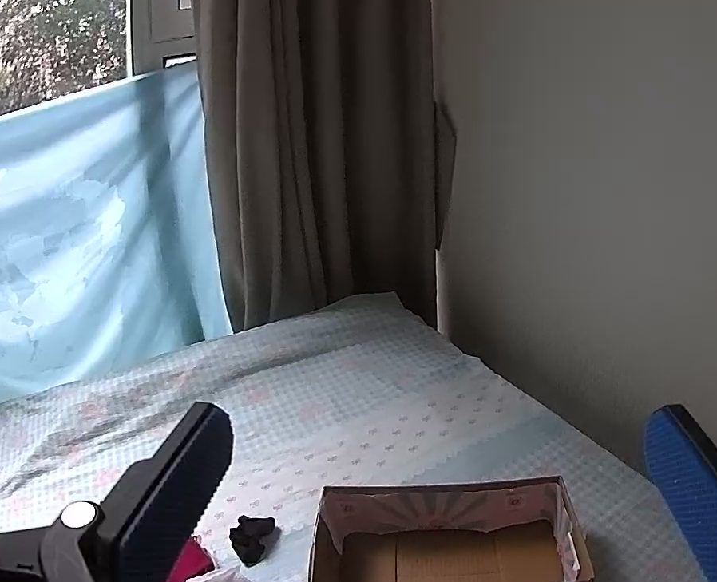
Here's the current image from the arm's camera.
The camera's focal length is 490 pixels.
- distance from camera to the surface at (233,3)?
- Estimated at 85.5 centimeters.
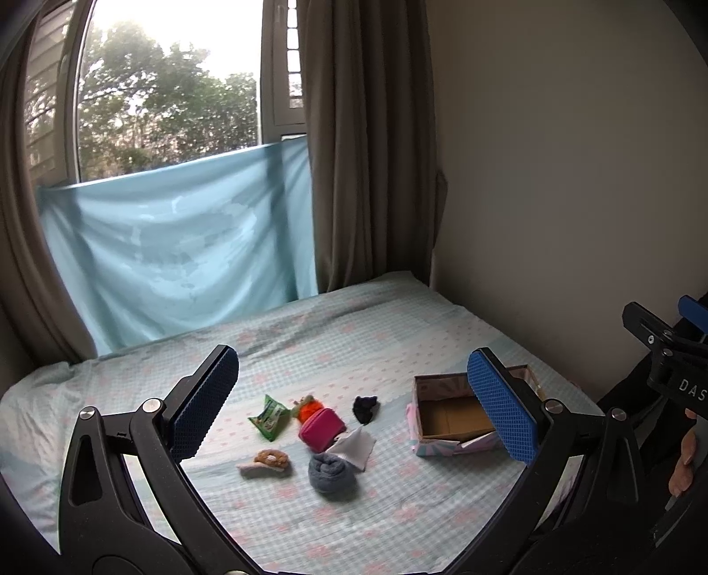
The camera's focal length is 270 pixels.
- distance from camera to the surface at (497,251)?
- Estimated at 94.9 centimeters.
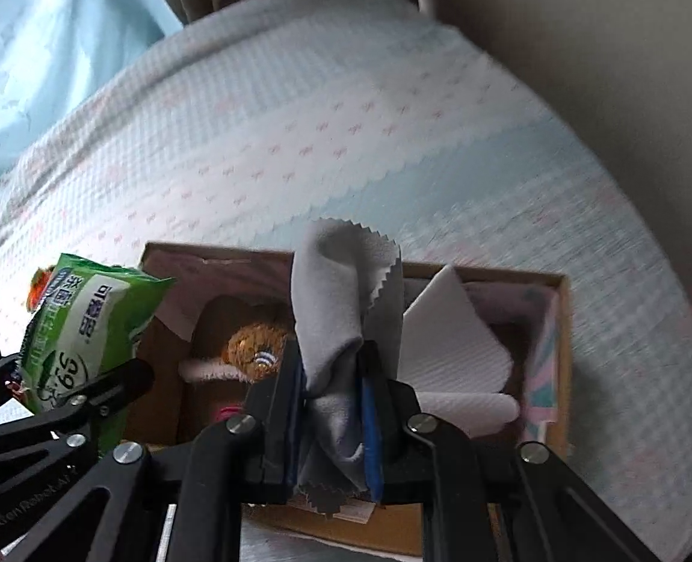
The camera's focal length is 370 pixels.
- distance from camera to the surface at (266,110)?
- Estimated at 43.8 centimeters.
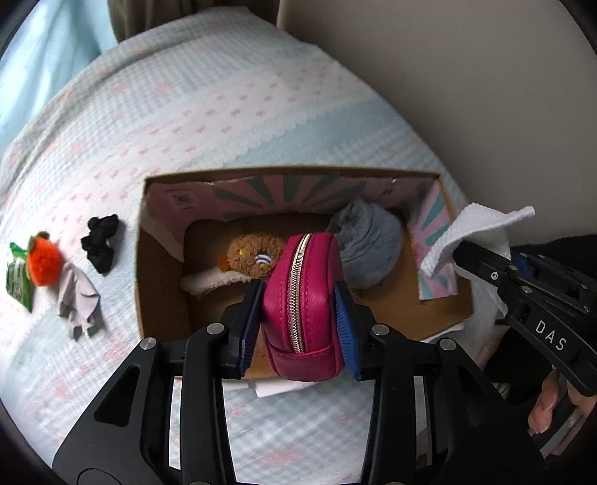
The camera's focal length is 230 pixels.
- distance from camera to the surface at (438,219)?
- Estimated at 23.1 centimeters.
